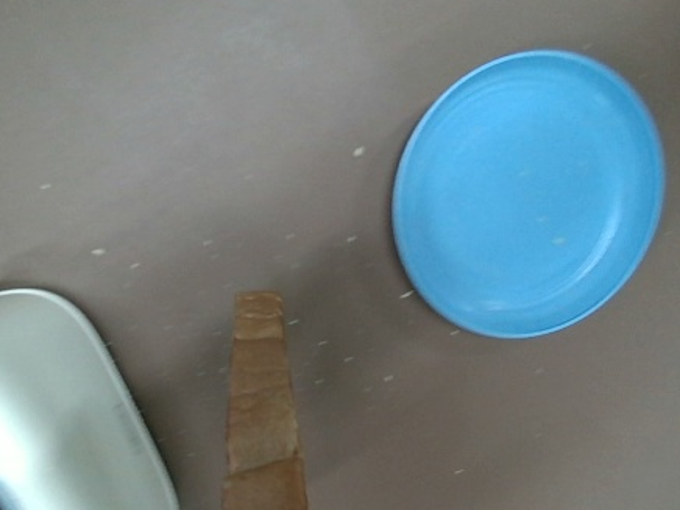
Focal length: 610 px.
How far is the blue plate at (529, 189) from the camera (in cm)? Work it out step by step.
Actual span ≈ 20.2 cm
Edges: (424, 298), (633, 89)
Span in pixels = √((633 − 424)² + (298 − 89)²) = 296 px
Depth = focal length × actual span / span in pixels = 610 × 20.2 / 296 = 41.6 cm
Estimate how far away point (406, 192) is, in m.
0.43
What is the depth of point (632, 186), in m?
0.44
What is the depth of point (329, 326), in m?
0.46
